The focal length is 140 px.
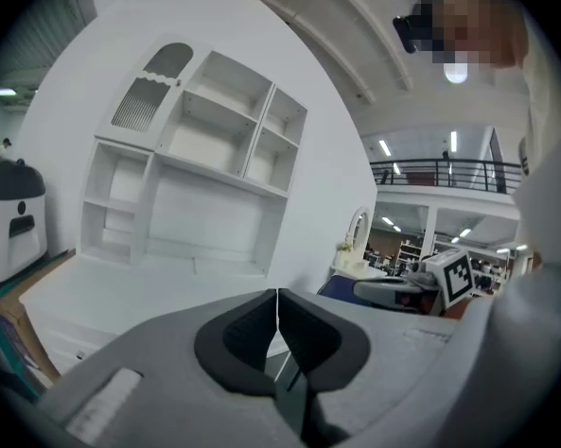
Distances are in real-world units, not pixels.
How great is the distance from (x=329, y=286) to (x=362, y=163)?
1.782 metres

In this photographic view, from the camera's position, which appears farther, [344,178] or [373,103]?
[373,103]

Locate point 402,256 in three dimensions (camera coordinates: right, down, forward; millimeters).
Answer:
(6274, 1730, 5972)

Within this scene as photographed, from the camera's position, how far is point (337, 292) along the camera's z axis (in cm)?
103.8

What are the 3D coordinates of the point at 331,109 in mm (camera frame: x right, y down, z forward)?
(577, -1296, 1291)

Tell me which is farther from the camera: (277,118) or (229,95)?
(277,118)

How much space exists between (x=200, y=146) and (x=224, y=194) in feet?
1.062

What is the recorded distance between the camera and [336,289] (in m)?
1.054

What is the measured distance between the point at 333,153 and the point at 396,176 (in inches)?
186.70

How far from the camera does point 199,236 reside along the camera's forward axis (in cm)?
80.5

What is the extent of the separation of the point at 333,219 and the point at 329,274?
2.378 ft

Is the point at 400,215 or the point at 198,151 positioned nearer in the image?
the point at 198,151

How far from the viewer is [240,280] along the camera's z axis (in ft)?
2.434

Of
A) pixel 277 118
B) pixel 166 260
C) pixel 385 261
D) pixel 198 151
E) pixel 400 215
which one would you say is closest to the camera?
pixel 166 260

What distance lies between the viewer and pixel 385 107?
3.517 m

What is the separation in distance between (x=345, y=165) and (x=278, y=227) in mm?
1286

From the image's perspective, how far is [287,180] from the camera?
0.847 meters

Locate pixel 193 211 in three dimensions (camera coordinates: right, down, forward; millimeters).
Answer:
(-512, -73, 764)

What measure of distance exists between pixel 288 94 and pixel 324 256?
1541 millimetres

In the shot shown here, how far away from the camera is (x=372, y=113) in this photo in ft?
12.897

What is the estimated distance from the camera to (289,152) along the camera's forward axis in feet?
2.888

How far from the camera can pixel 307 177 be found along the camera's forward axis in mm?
1219

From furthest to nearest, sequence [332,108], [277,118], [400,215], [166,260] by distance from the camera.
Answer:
[400,215] → [332,108] → [277,118] → [166,260]
